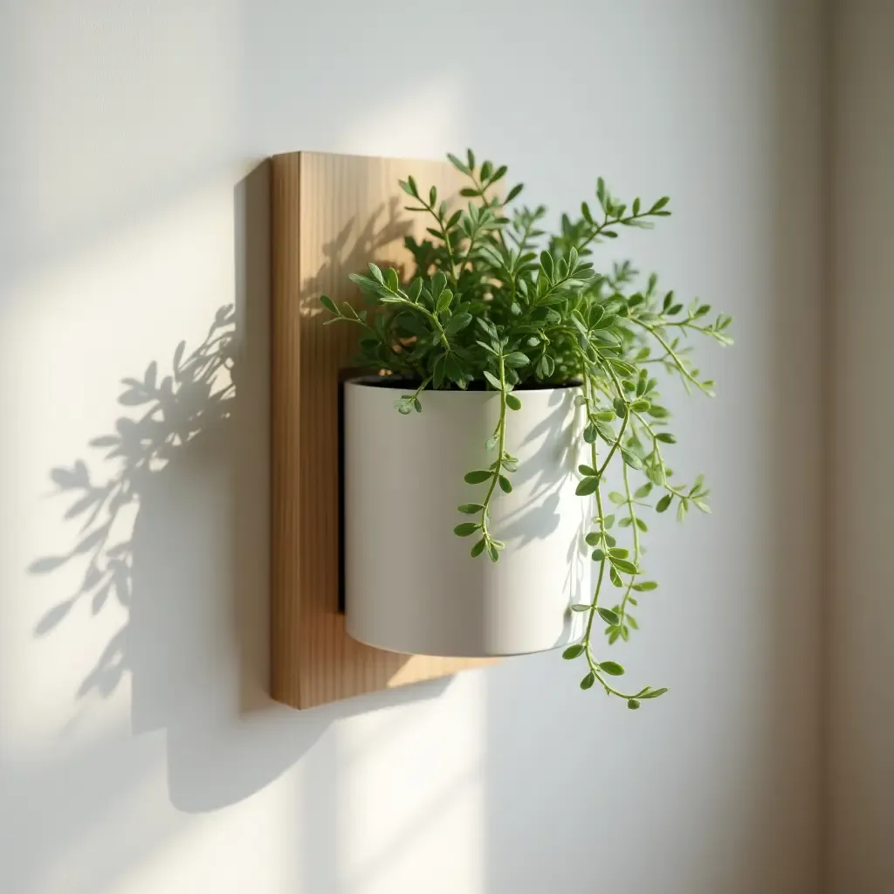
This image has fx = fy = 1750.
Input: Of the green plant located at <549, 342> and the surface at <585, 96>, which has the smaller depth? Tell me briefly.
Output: The green plant located at <549, 342>, I think.
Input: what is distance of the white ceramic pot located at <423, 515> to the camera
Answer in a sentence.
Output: It's about 0.853 m away.
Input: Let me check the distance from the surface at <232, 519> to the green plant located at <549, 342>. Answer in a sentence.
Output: It's about 0.185 m.
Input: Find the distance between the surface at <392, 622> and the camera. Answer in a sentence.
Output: I'd say 0.866 m.
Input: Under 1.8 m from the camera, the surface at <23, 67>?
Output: yep
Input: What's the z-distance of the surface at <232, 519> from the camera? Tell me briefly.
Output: Approximately 0.895 m.
